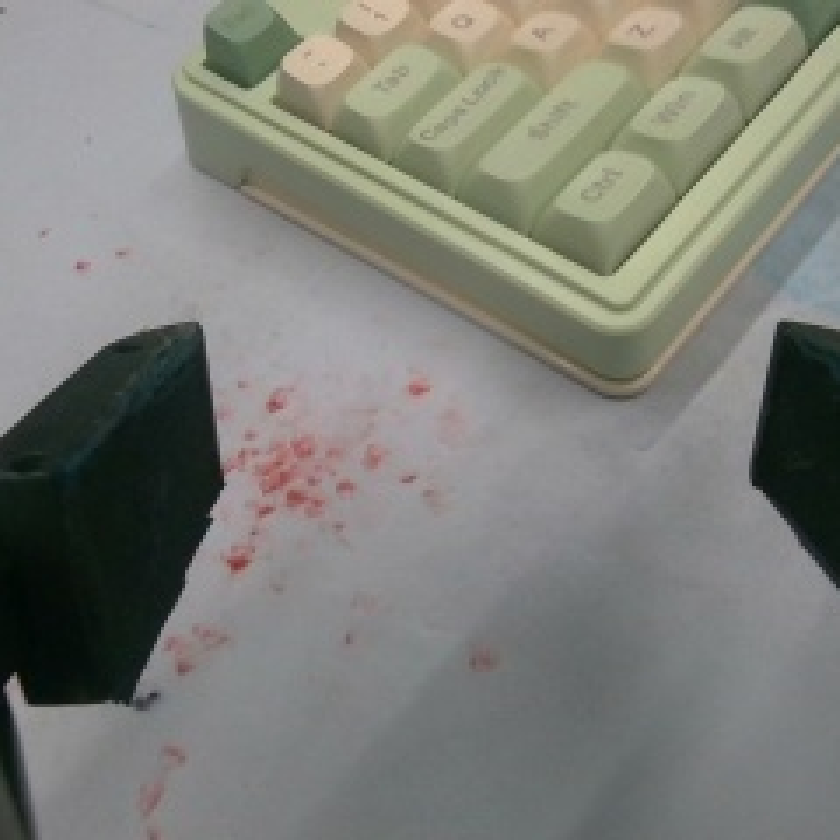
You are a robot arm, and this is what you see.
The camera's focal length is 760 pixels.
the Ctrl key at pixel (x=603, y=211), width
About 2.2 cm, judging by the image.

